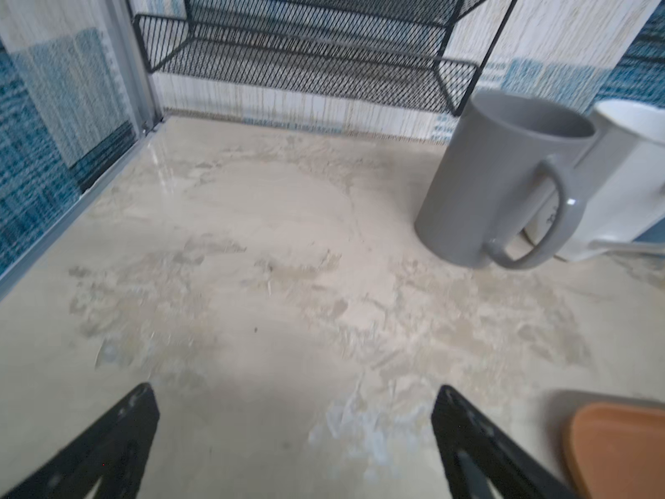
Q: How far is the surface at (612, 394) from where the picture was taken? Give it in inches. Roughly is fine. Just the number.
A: 8
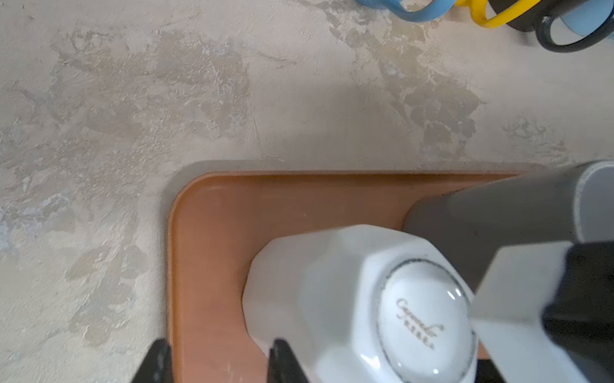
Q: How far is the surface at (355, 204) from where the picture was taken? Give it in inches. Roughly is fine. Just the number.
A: 11
